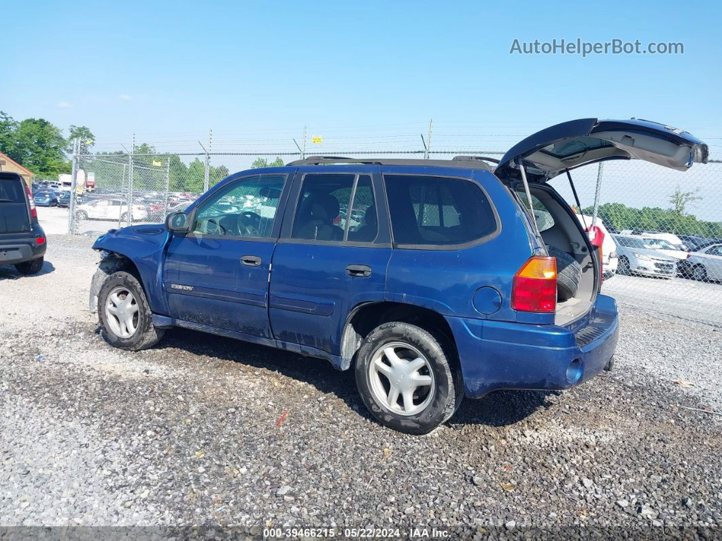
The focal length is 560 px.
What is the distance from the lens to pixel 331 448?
352cm

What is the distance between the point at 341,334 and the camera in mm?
3932

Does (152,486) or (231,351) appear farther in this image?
(231,351)

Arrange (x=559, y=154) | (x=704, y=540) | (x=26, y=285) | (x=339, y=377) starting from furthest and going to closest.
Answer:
1. (x=26, y=285)
2. (x=339, y=377)
3. (x=559, y=154)
4. (x=704, y=540)

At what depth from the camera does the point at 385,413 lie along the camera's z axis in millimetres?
3801

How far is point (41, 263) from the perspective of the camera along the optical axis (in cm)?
948

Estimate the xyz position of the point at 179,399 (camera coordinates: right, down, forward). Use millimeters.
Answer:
(-1343, 953, 4148)

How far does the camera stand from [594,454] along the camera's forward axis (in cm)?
360

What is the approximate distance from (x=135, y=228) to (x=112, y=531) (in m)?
3.22

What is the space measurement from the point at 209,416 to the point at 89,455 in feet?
2.65

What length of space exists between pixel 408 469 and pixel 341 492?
0.48 meters

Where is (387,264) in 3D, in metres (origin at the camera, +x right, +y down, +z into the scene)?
(0.17, -0.04, 3.72)

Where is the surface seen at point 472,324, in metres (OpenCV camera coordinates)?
(0.68, 0.33, 3.42)

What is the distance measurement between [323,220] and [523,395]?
2.22m

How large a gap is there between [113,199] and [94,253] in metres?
4.33

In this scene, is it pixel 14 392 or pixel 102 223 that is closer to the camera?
pixel 14 392

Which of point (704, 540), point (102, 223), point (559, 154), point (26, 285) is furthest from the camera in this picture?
point (102, 223)

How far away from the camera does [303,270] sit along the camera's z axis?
4.05m

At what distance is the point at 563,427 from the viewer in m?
4.03

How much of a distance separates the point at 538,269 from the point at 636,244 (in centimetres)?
1285

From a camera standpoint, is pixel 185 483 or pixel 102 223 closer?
pixel 185 483

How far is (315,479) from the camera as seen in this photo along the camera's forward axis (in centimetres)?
314

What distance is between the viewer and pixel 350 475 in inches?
126
